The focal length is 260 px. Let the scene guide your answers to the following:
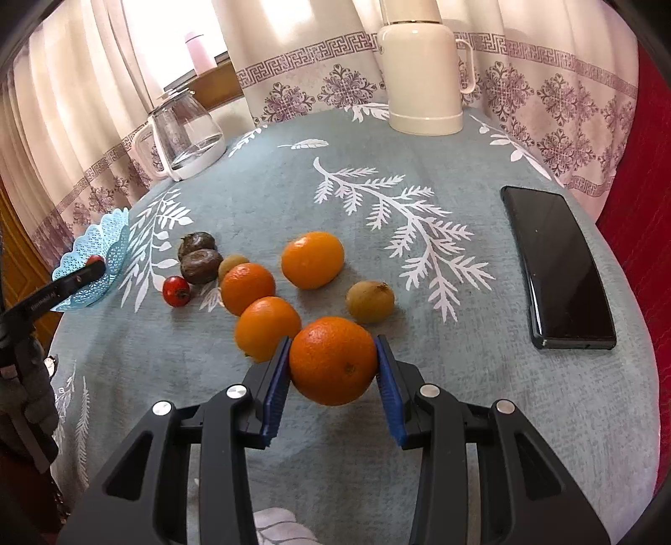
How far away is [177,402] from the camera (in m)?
0.14

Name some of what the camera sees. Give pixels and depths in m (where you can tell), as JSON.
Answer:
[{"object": "black phone", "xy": [557, 268]}, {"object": "cream thermos jug", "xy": [422, 71], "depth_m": 0.258}, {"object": "basket", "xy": [110, 246]}, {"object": "round table", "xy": [461, 377], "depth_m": 0.120}, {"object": "glass kettle", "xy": [183, 130]}]

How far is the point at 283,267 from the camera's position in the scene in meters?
0.18

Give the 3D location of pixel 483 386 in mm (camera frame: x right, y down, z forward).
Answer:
(81, 59, 113)

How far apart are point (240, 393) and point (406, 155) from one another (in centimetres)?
30.7

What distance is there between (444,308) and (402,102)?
0.32 meters

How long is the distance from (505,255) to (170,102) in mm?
605

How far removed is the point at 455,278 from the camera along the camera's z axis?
162 millimetres

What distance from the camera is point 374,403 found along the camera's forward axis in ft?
0.41

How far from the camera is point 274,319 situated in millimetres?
142

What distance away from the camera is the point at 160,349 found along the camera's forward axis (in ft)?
0.59

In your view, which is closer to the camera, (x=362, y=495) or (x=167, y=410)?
(x=167, y=410)

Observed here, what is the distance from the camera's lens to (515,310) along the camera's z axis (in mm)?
134

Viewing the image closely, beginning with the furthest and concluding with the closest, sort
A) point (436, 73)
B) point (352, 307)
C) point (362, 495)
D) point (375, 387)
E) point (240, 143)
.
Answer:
point (240, 143) → point (436, 73) → point (352, 307) → point (375, 387) → point (362, 495)

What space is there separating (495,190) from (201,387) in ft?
1.00

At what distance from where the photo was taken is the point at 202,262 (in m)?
0.21

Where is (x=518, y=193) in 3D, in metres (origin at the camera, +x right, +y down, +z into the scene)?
(0.175, -0.078, 0.189)

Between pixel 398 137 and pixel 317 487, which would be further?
pixel 398 137
